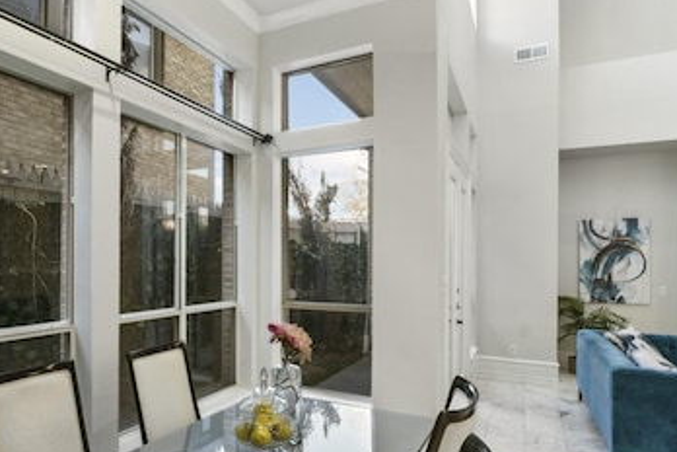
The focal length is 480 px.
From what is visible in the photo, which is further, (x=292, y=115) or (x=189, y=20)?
(x=292, y=115)

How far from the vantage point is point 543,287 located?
6.52 metres

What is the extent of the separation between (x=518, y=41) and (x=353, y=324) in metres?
4.75

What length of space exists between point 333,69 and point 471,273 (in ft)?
11.2

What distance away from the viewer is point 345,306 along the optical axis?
12.9 ft

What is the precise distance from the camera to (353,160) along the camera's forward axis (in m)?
4.01

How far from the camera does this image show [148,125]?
10.3 feet

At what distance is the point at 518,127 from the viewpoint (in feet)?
22.4

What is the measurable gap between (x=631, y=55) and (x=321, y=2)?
16.1ft

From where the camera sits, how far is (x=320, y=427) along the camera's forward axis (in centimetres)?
219

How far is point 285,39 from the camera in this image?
163 inches

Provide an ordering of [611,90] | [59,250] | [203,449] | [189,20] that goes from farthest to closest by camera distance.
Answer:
[611,90] → [189,20] → [59,250] → [203,449]

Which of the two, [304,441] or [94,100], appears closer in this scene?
[304,441]

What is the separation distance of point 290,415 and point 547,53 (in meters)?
6.21

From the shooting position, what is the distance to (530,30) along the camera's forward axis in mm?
6846

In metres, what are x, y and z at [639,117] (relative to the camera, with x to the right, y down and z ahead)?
(3.58, -1.25, 6.82)

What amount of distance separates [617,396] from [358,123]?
8.51 ft

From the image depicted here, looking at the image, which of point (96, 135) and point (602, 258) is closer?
point (96, 135)

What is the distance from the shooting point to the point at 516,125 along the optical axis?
22.4 feet

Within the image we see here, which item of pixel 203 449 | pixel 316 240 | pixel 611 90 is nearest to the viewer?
pixel 203 449

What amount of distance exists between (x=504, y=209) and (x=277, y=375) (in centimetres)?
527

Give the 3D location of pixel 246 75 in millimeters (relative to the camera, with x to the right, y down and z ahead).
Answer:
(-830, -1246, 4165)

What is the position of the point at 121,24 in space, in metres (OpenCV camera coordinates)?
(-1.29, -1.16, 2.79)
